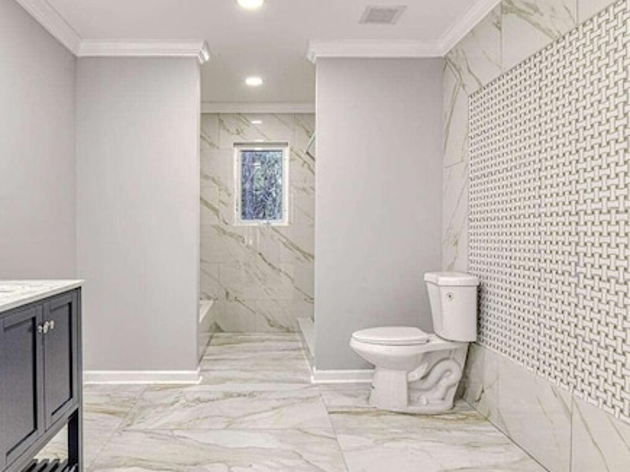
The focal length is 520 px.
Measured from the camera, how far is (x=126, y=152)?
3426 mm

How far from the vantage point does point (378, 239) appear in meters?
3.64

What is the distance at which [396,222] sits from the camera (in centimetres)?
365

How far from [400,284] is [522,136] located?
1.37 meters

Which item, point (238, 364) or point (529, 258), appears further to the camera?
point (238, 364)

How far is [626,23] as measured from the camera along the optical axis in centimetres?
192

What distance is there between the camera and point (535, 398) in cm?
252

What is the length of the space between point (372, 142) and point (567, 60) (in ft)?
4.92

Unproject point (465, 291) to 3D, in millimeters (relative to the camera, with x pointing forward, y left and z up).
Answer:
(3065, -841, -316)

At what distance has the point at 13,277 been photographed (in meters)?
2.46

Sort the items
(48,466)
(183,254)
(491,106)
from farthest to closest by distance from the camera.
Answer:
(183,254) > (491,106) > (48,466)

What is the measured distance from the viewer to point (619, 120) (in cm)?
197

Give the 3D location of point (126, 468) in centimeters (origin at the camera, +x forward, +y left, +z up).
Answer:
(223, 84, -103)

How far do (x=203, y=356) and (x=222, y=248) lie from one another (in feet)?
4.61

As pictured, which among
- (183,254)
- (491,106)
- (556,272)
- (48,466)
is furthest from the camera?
(183,254)

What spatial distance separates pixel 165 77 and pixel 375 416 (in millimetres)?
2544

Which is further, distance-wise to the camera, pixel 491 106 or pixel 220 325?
pixel 220 325

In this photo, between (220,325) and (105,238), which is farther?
(220,325)

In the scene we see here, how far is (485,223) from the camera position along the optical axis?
3.05 m

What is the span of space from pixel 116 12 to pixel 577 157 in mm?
2496

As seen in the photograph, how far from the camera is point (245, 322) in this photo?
5355 mm

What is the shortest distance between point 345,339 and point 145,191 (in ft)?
5.60

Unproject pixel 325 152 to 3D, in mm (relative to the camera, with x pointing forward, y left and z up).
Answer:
(3586, -60, 571)
